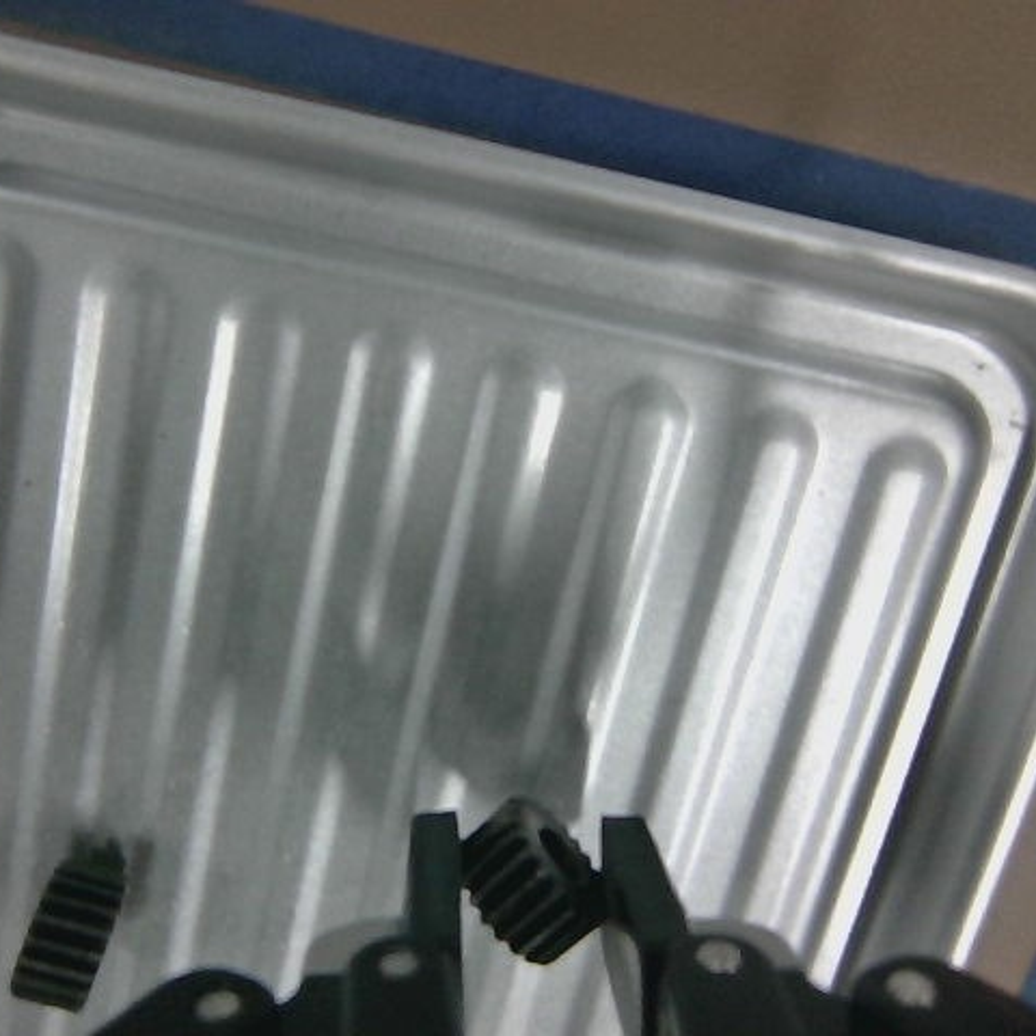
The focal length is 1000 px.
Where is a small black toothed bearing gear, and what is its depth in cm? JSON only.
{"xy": [78, 905], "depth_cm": 16.0}
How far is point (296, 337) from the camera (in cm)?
15.3
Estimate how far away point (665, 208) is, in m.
0.14
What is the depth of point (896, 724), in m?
0.17
